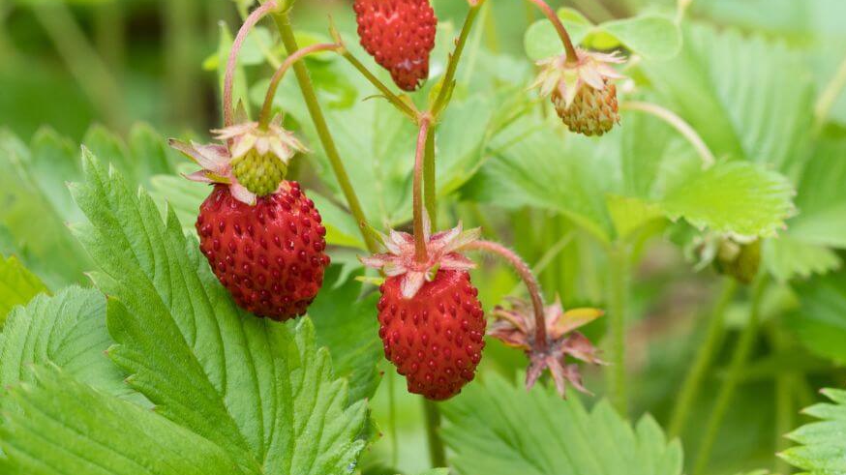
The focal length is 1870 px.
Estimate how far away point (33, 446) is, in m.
0.179
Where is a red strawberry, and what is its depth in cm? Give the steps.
Location: (430, 312)
Edges: (413, 238), (441, 399)
Size in the image = √((441 − 413)² + (399 − 238)²) = 163 px
Actual size ≈ 1.7 cm
Depth = focal length × actual size ÷ size in the image = 1870 × 1.7 ÷ 163 = 19.5 cm
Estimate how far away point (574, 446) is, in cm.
22.7
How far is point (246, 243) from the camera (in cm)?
19.2
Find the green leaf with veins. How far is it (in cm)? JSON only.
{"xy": [214, 351], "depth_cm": 19.9}
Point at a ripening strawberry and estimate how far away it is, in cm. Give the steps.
Location: (257, 221)
Edges: (230, 128), (288, 316)
Size in the image = √((288 − 230)² + (316 − 128)²) = 197 px
Actual size ≈ 2.0 cm
Depth = focal length × actual size ÷ size in the image = 1870 × 2.0 ÷ 197 = 19.0 cm
